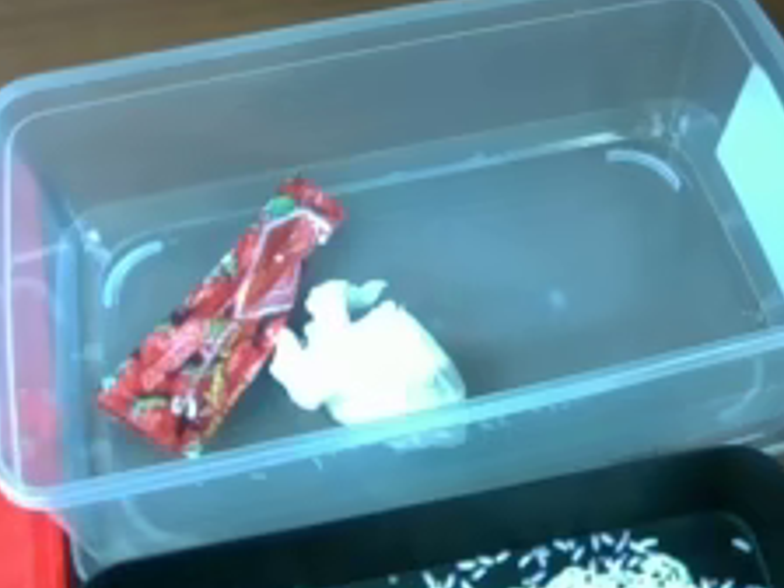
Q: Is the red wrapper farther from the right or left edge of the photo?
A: right
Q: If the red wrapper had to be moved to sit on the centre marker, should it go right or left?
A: right
